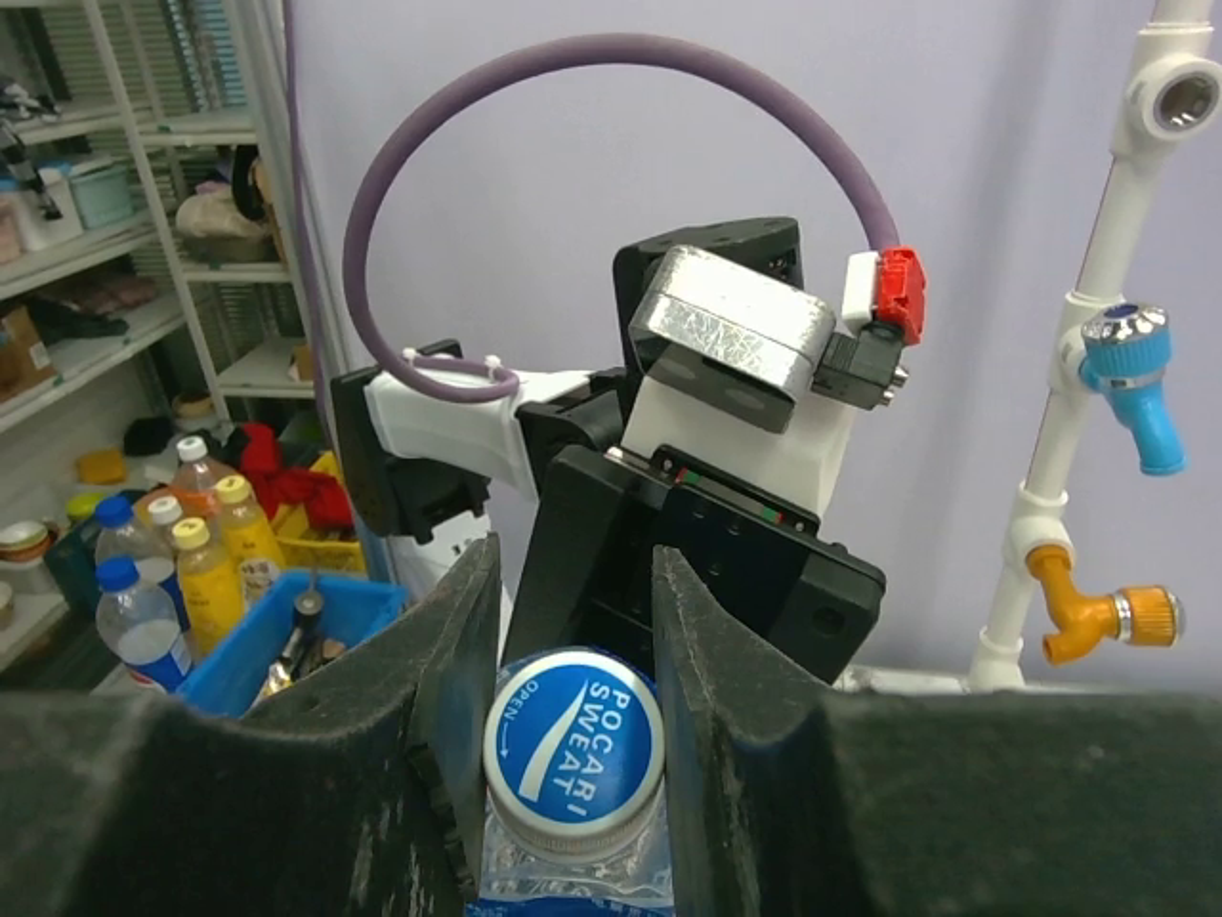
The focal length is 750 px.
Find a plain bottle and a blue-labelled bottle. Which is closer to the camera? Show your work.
Plain bottle: pixel (138, 619), depth ≈ 68.5 cm
Blue-labelled bottle: pixel (575, 749), depth ≈ 11.5 cm
Comparison: 11.5 < 68.5
Answer: blue-labelled bottle
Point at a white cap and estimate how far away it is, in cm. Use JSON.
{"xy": [193, 447], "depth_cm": 91.3}
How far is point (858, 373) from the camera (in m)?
0.166
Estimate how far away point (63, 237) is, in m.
2.058
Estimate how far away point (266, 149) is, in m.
0.664
